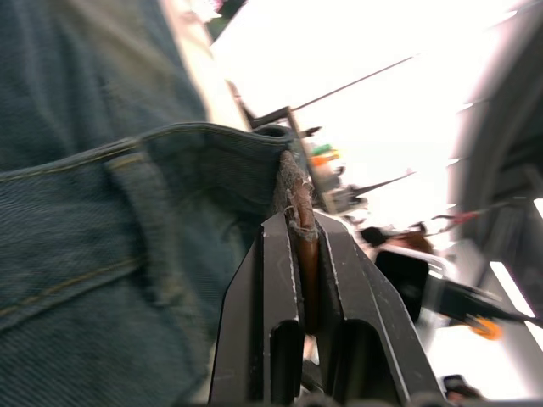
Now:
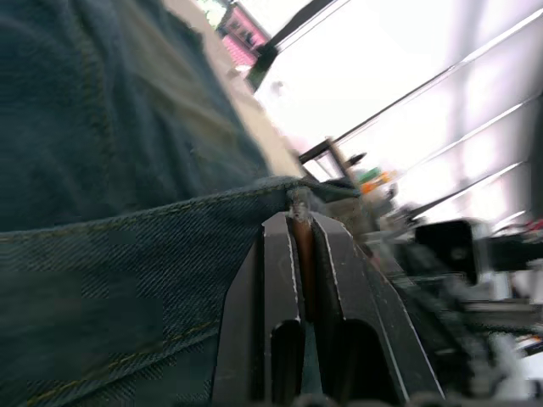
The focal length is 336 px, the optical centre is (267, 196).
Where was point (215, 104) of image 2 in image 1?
[153, 37]
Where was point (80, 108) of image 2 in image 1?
out of view
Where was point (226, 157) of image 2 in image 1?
[153, 100]
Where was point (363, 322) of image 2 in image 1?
on the gripper
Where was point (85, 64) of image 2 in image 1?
out of view
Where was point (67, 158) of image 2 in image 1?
out of view
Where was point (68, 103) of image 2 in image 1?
out of view
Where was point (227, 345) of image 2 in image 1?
on the gripper
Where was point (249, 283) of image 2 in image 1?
on the gripper
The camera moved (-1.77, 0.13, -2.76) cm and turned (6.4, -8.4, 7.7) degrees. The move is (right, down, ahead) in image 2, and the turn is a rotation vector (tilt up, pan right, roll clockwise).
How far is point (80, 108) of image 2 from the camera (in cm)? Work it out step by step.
Match in image 1: out of view, so can't triangulate
Depth by eye ≈ 14.5 cm
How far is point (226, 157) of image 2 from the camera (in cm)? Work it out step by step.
Match in image 1: (153, 100)
Lens distortion: small
Without the rotation = (153, 100) rotated by (-6.4, 8.4, -7.7) degrees = (199, 154)
Parallax in x = 199 - 226 = -27 px
Pixels from centre = 199 - 267 = -68 px
Depth = (focal length * move right - pixels from centre * move ahead) / parallax = (336 * (-1.77) - (-68) * (-2.76)) / (-27) = (-594.72 - 187.68) / (-27) = -782.4 / (-27) = 29.0 cm
